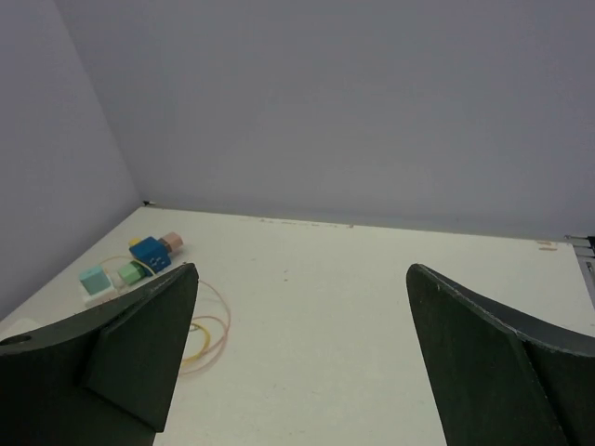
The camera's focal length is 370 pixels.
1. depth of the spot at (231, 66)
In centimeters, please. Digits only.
77.1
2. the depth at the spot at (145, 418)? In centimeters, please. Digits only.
10.3
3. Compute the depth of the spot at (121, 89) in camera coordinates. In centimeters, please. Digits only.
91.3
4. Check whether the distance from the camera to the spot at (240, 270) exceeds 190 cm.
No
